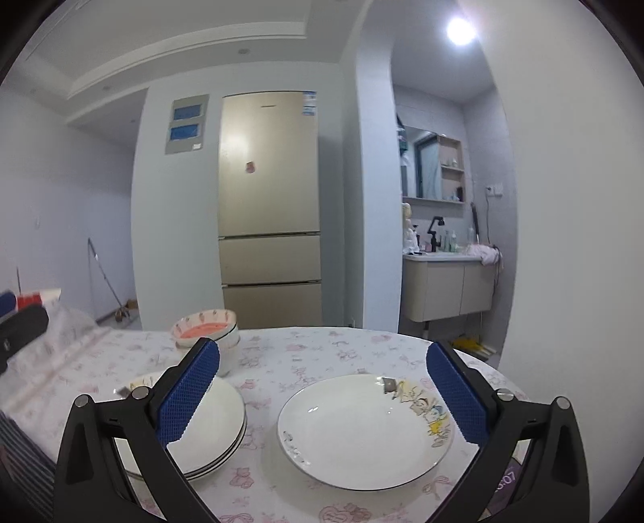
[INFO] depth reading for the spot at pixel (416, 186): 1.78 m
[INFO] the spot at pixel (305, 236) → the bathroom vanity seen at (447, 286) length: 0.96 m
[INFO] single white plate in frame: yes
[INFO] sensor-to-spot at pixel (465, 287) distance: 1.48 m
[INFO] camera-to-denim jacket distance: denim jacket not visible
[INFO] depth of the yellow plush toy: not in view
